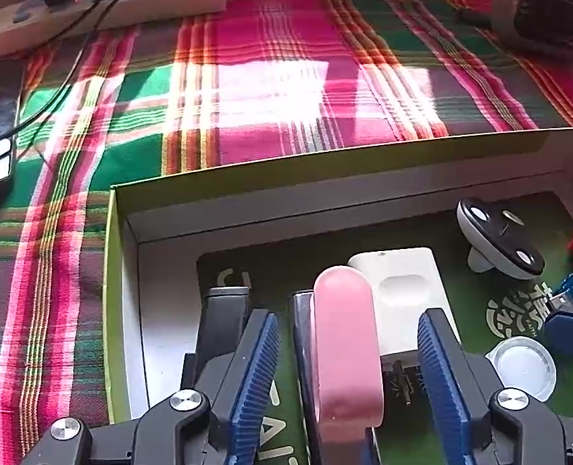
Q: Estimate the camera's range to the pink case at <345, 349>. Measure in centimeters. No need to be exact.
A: 11 cm
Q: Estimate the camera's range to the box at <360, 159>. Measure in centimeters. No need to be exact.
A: 17 cm
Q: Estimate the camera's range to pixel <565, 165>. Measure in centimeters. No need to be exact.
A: 20 cm
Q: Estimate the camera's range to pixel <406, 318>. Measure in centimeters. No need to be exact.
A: 13 cm
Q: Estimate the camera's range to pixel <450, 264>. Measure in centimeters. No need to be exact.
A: 17 cm
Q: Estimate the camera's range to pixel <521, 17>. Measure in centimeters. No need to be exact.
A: 28 cm
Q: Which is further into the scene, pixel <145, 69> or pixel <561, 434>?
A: pixel <145, 69>
